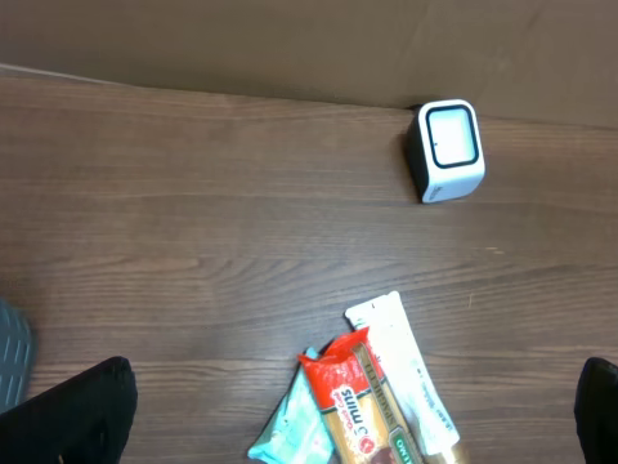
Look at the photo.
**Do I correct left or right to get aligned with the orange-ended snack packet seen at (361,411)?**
right

